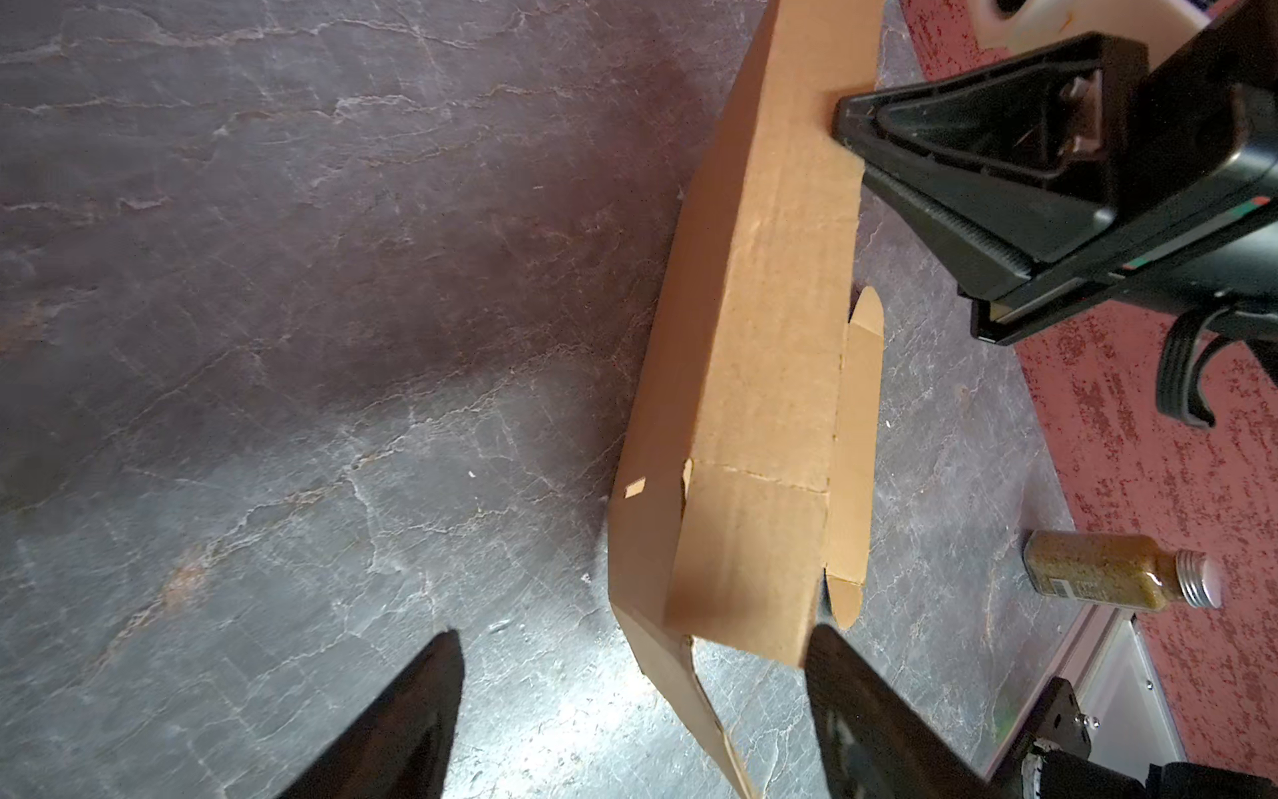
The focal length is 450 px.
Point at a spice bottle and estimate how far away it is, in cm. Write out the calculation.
Location: (1107, 571)
Opposite edges: (1120, 608), (1124, 535)
Span in pixels = √((1124 − 1120)² + (608 − 535)²) = 73 px
Real span ≈ 6.1 cm
Distance from the camera = focal length × real span / span in pixels = 450 × 6.1 / 73 = 37.6 cm
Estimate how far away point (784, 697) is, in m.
0.290
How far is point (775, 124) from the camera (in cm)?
15.2
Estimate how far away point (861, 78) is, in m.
0.161
